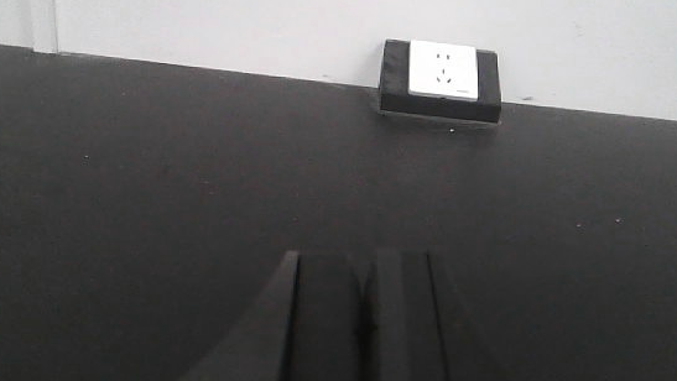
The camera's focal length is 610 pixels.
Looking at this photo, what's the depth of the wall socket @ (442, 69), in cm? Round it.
About 75 centimetres.
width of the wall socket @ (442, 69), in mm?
About 86 millimetres.
